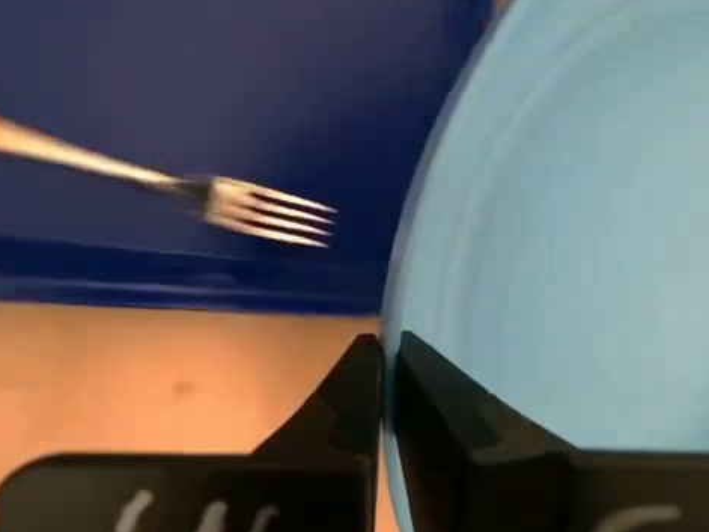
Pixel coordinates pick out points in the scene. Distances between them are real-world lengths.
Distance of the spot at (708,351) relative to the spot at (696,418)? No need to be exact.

23 mm

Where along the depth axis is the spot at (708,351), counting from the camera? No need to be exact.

162 mm

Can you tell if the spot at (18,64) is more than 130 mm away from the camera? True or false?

true

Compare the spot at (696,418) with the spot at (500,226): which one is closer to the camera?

the spot at (500,226)

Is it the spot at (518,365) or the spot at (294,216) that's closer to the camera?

the spot at (518,365)

